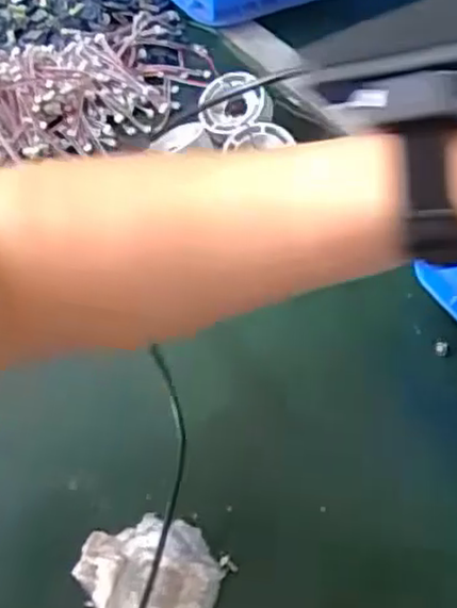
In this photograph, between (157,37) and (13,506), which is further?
(157,37)

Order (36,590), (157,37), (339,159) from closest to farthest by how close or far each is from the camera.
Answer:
1. (339,159)
2. (36,590)
3. (157,37)

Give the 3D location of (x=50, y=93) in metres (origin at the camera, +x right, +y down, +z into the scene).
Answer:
(-0.140, -0.168, 0.571)

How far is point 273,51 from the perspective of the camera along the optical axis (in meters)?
0.67

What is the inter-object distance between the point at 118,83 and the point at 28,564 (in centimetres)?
36.0

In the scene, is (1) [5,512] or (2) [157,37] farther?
(2) [157,37]

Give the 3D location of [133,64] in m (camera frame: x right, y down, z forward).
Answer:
(-0.084, -0.213, 0.629)

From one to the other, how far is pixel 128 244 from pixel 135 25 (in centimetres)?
45.8

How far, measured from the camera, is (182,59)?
0.64m

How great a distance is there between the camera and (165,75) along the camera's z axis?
623 mm

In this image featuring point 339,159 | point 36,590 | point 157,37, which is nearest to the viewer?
point 339,159

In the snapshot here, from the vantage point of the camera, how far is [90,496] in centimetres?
44.3

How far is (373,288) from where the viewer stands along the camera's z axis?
0.45 metres

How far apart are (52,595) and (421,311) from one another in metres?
0.26

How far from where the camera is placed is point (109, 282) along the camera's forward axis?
0.27 m

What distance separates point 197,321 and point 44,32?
46.1cm

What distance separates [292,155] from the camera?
262 mm

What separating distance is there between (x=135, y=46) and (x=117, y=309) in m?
0.43

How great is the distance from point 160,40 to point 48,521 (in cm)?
41.2

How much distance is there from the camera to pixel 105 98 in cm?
58.4

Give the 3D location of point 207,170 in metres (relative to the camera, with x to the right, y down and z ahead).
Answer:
(-0.008, -0.050, 0.269)

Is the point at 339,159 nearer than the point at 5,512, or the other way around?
the point at 339,159

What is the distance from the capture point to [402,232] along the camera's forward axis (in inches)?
9.23
